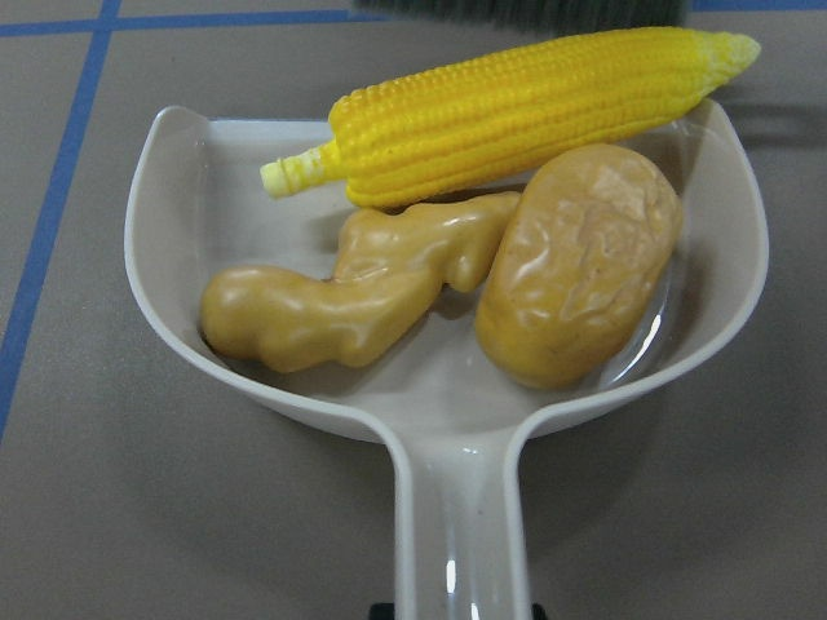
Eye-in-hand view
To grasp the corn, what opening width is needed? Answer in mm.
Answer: It measures about 46 mm.
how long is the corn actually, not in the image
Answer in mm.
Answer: Estimated 209 mm.
